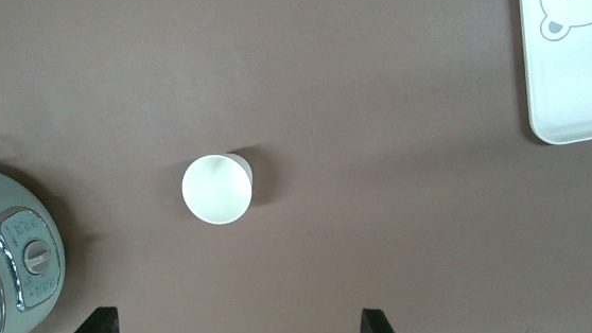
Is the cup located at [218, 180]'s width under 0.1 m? yes
